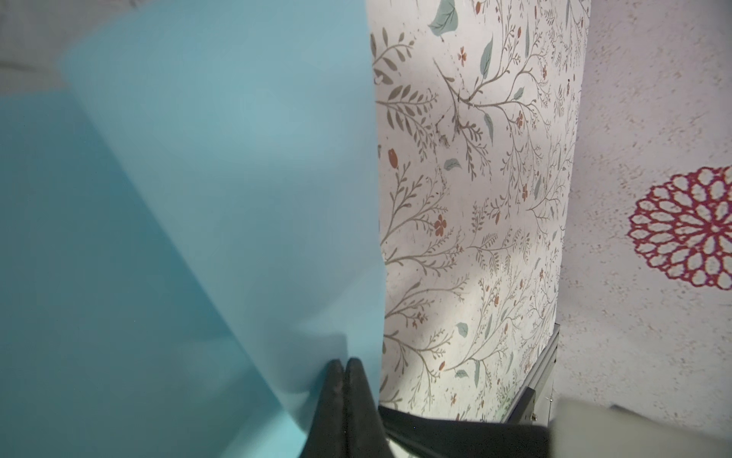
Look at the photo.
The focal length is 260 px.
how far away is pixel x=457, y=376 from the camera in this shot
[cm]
roughly 21.3 cm
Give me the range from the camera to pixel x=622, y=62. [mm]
roughly 426 mm
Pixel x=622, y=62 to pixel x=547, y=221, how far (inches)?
roughly 12.1 in
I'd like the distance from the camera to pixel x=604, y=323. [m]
roughly 0.481 m
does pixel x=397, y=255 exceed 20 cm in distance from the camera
nope
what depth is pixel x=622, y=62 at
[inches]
roughly 16.8 in
